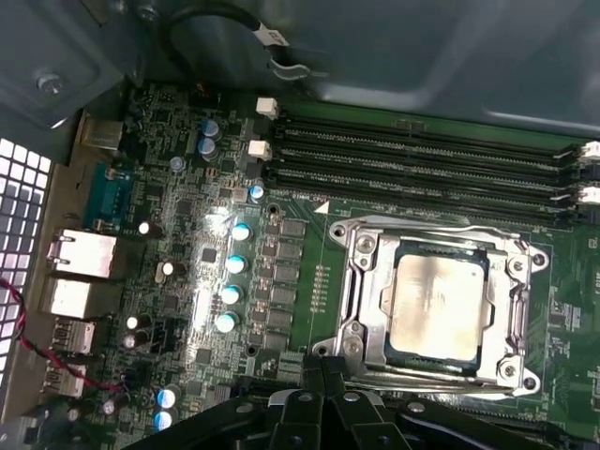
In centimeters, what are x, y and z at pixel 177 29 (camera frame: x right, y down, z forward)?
(-4.6, -7.7, 14.1)

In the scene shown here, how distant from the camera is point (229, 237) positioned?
178 millimetres

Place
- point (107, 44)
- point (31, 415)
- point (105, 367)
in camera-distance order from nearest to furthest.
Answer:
point (107, 44) → point (31, 415) → point (105, 367)

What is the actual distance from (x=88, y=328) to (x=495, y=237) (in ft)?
0.62

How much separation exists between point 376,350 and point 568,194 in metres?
0.11

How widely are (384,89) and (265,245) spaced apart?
0.306ft

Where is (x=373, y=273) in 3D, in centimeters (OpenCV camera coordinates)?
(3.4, 1.9, 16.9)

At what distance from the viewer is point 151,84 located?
189 millimetres

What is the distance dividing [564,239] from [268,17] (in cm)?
16.6

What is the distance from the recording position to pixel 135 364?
169 mm

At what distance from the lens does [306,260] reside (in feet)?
0.58

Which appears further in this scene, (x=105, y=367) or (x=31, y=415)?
(x=105, y=367)

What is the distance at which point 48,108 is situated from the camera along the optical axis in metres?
0.13

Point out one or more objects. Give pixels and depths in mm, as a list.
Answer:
- cpu (438, 306): 165 mm
- metal-framed socket (361, 302): 168 mm
- green motherboard (188, 235): 179 mm

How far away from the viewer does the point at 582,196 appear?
161 millimetres

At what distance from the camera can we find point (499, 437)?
0.315ft

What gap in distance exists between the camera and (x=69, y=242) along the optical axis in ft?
0.49

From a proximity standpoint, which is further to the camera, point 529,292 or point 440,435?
point 529,292
